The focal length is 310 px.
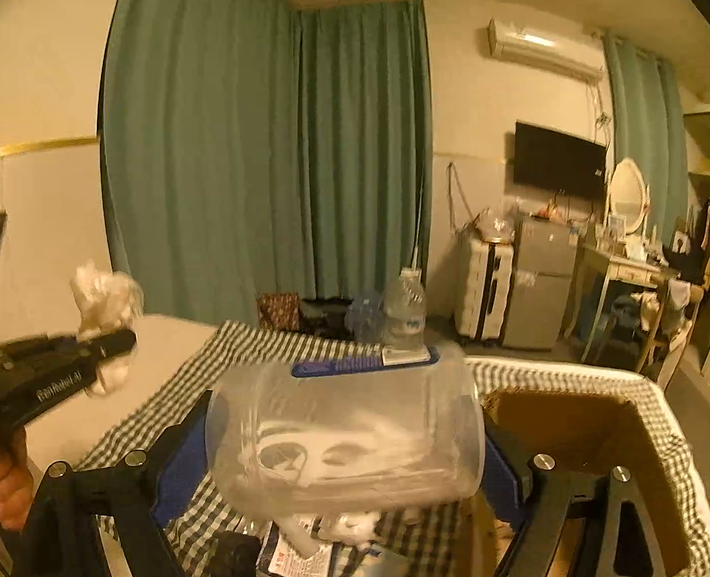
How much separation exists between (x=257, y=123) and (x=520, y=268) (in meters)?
1.646

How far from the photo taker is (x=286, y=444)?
8.3cm

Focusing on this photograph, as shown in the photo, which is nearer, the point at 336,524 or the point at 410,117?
the point at 336,524

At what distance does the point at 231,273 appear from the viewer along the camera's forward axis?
1.379 m

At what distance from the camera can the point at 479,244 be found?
1.601 meters

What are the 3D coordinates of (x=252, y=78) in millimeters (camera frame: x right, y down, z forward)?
(-523, -1133, 1321)

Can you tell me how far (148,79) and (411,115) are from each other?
5.232 feet

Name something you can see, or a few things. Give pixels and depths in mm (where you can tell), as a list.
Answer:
- printed packet (298, 561): 223 mm
- clear plastic jar (346, 425)
- water bottle (404, 314)
- small pale packet (371, 576)
- cloth (107, 299): 150 mm
- open cardboard box (588, 435): 300 mm

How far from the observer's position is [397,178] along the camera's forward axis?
78.35 inches

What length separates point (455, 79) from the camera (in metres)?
1.649

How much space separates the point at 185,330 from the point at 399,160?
1742 mm

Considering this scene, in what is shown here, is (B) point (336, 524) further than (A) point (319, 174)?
No

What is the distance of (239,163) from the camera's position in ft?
4.340

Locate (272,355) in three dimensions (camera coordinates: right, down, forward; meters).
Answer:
(-0.165, 0.133, 0.601)

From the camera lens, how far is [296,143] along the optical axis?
198.0 centimetres

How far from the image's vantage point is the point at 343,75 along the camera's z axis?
1.808 meters

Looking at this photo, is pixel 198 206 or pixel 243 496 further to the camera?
pixel 198 206

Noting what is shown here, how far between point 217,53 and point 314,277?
166.0 centimetres
